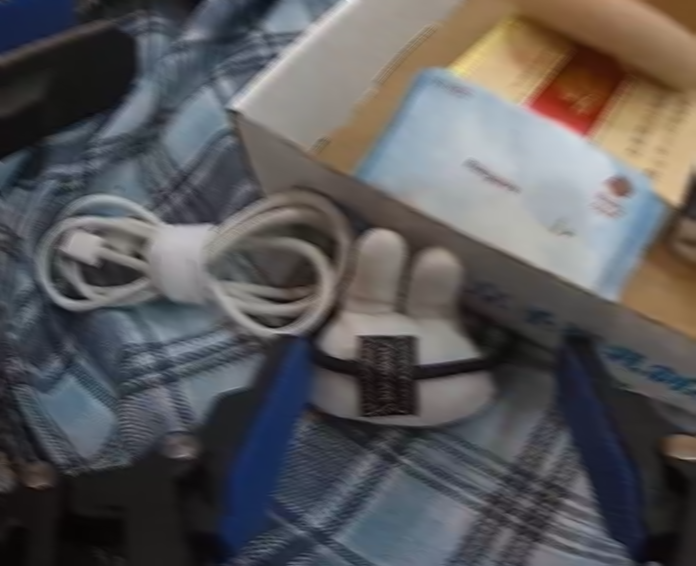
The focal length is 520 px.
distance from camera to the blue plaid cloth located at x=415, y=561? Around 11.7 cm
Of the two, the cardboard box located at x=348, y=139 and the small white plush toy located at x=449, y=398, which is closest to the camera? The small white plush toy
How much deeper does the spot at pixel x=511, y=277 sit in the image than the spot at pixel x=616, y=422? Around 3.3 cm
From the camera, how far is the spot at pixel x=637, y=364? Around 11.4 cm
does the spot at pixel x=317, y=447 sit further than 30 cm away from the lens No
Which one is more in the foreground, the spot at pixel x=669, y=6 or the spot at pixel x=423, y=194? The spot at pixel x=423, y=194
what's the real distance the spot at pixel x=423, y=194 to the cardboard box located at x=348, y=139 Around 6.0 cm
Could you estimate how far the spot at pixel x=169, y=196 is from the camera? Around 18.3 cm
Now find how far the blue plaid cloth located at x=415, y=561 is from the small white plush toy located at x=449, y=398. Around 4.4 cm
